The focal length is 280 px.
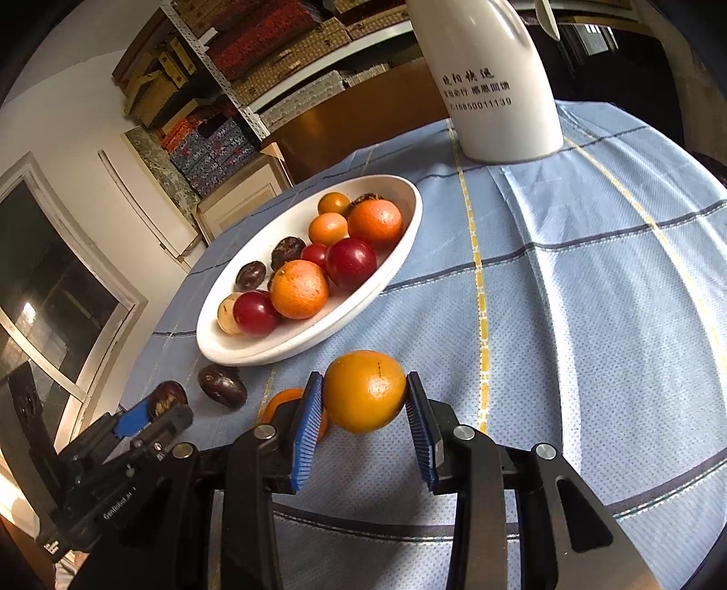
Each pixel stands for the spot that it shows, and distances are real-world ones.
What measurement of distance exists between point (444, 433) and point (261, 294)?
186mm

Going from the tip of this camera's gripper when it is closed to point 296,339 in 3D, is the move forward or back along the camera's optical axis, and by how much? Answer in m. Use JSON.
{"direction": "forward", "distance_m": 0.033}

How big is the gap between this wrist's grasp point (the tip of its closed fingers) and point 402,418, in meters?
0.031

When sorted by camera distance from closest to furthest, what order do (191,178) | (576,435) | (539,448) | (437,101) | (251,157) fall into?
1. (539,448)
2. (576,435)
3. (437,101)
4. (251,157)
5. (191,178)

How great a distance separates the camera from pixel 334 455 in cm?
14.3

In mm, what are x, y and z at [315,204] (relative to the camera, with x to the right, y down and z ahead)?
(-66, -138, 348)

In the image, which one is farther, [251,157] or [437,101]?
[251,157]

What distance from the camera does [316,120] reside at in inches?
36.74

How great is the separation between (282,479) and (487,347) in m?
0.122

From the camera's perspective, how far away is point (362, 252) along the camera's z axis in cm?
19.5

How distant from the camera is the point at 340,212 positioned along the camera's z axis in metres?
0.293

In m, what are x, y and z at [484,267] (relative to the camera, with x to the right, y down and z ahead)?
(0.082, -0.028, 0.179)

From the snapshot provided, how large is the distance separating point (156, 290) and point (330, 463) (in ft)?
4.712

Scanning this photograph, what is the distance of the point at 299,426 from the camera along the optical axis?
0.256 feet

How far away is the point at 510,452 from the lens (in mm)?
68

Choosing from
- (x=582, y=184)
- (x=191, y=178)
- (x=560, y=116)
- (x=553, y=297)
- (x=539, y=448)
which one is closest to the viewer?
(x=539, y=448)

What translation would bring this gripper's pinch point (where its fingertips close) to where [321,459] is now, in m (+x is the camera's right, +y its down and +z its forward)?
(-0.027, 0.051, 0.015)

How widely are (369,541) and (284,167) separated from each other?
1246mm

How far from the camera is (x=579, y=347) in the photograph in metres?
0.113

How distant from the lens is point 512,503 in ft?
0.275

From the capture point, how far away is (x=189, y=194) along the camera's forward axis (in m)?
1.302

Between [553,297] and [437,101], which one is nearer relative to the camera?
[553,297]

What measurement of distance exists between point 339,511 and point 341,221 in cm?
24.3

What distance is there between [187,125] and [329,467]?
167.6cm

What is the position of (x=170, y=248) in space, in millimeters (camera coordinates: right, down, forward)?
(-1042, -322, 1202)

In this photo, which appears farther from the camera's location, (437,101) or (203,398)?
(437,101)

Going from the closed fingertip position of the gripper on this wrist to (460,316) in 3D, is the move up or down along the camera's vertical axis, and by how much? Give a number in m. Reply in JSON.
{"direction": "up", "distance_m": 0.032}
